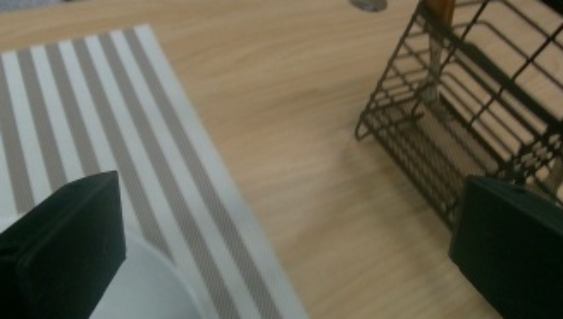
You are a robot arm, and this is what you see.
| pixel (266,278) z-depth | 23.1 centimetres |
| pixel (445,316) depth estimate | 23.9 centimetres |
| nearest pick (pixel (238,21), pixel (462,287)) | pixel (462,287) |
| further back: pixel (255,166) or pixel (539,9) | pixel (539,9) |
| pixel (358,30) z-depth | 40.9 centimetres |
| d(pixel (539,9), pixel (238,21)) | 38.5 centimetres |
